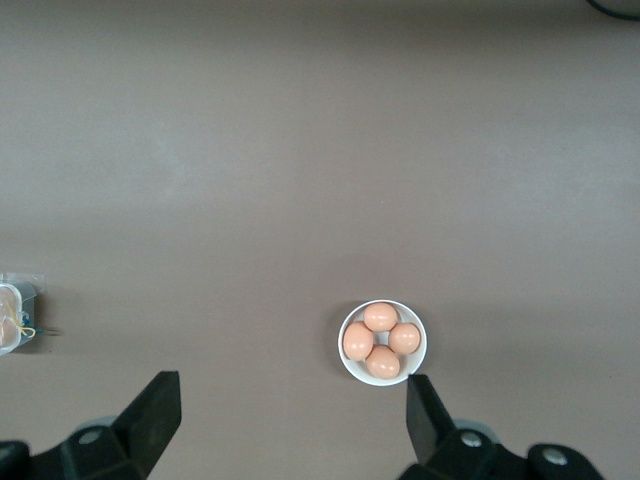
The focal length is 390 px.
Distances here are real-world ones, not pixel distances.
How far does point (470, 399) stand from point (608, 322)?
22.8cm

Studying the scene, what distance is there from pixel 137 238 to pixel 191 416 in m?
0.28

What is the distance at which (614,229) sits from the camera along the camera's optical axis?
21.52 inches

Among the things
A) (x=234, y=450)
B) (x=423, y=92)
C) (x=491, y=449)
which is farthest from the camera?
(x=234, y=450)

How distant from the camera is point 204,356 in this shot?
577mm

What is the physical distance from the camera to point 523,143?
1.782 feet

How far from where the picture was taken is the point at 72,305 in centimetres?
58.0

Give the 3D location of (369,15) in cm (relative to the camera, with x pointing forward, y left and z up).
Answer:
(54.0, -6.6, 31.8)

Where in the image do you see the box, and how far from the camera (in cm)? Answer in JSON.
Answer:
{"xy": [22, 298], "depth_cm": 55.7}

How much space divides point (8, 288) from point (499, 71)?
2.500 feet

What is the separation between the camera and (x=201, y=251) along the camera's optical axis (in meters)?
0.57

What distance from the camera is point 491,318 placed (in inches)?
22.03

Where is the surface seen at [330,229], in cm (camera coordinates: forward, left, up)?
(56.0, -1.2, 1.7)

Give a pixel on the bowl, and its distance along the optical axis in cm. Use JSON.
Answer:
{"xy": [343, 354], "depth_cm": 52.7}

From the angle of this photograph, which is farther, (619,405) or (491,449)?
(619,405)

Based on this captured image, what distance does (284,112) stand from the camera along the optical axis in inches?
21.71

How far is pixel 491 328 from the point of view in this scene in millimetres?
560

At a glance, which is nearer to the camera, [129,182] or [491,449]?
[491,449]

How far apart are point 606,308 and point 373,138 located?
0.42 metres
